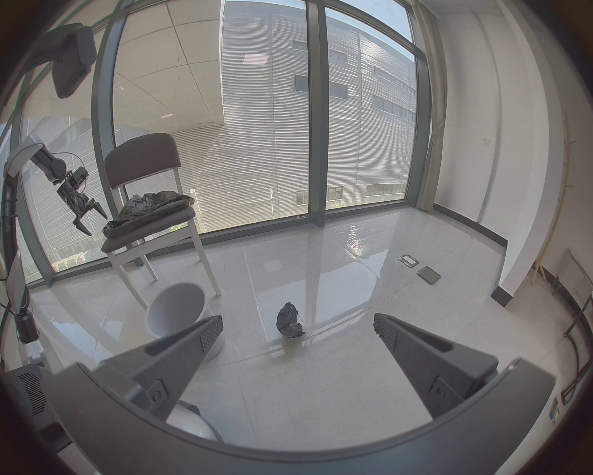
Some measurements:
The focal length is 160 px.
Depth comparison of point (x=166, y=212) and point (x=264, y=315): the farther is point (x=264, y=315).
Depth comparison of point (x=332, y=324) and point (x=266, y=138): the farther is point (x=266, y=138).
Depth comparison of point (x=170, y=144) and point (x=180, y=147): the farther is point (x=180, y=147).
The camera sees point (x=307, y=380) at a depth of 41.9 centimetres.
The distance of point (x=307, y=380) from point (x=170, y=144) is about 117.8 centimetres.
